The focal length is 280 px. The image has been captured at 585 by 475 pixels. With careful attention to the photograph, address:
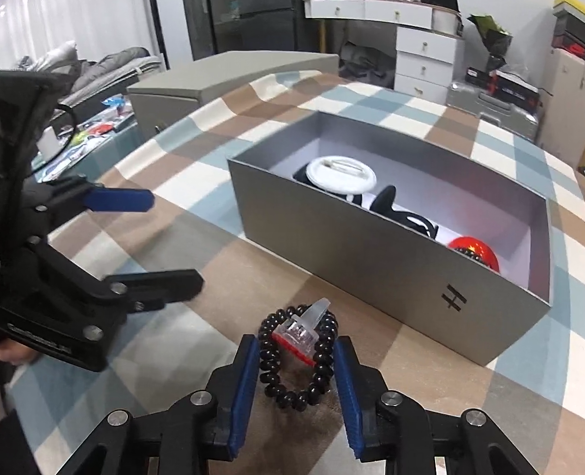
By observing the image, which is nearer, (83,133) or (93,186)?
(93,186)

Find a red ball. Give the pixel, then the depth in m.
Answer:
[474,247], 0.173 m

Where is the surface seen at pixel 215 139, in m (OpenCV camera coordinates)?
(-0.097, -0.126, 0.338)

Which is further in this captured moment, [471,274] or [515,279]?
[515,279]

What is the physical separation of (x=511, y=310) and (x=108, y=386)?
216 mm

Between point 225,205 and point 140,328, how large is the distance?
122 millimetres

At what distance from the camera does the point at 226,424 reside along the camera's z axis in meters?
0.064

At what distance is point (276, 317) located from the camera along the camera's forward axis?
5.65 inches

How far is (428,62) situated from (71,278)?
5.695 ft

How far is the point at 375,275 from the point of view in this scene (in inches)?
5.55

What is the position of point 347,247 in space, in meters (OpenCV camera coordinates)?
(0.028, 0.005, 0.142)

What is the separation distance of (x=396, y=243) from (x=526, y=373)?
12.2 centimetres

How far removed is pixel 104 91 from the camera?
1.143 meters

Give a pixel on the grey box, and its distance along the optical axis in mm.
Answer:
(382, 268), 134 mm

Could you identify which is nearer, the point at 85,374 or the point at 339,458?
the point at 339,458

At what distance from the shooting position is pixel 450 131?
1.122ft

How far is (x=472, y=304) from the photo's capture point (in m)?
0.107

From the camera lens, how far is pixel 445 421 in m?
0.060

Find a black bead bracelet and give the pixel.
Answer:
(290, 379)

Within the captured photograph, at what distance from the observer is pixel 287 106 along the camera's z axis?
40.7 centimetres
